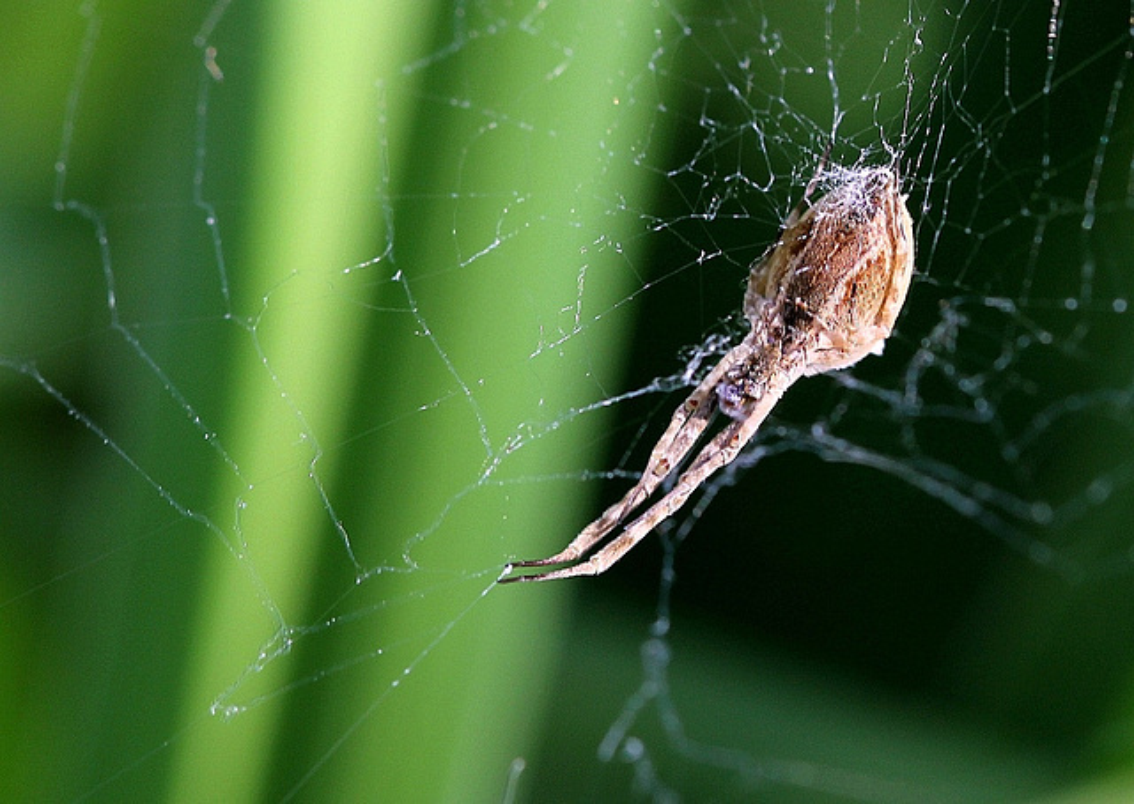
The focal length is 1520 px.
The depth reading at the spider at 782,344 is 3cm.
